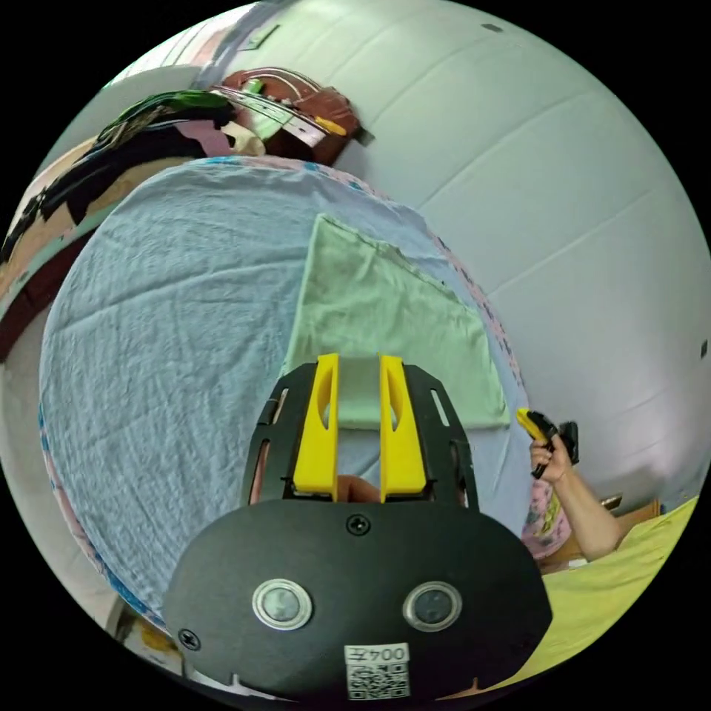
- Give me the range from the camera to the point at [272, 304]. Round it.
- 23 centimetres.
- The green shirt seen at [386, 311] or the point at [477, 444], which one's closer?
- The green shirt seen at [386, 311].
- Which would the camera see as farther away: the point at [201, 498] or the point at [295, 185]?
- The point at [295, 185].
